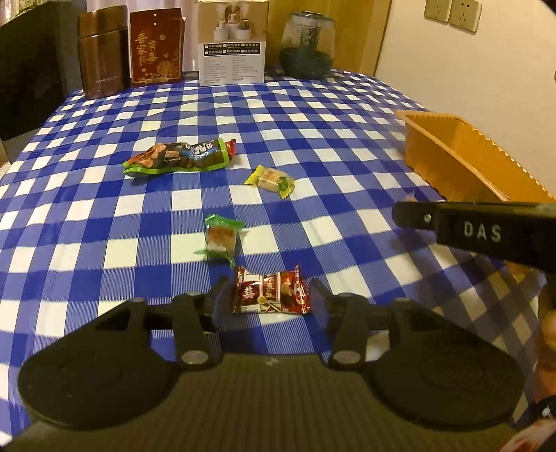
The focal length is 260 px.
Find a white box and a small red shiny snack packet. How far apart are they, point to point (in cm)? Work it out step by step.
White box: at (230, 32), depth ≈ 38.2 cm
Small red shiny snack packet: at (282, 292), depth ≈ 15.6 cm
Gap in the image plane ≈ 39.7 cm
Depth gap = 38.2 − 15.6 = 22.6 cm
Total distance = √(gap in the image plane² + depth gap²) = √(39.7² + 22.6²) = 45.7 cm
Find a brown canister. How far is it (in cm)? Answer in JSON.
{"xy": [101, 29], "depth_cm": 30.7}
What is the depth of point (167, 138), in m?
0.293
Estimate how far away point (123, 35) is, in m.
0.352
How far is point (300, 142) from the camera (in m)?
0.311
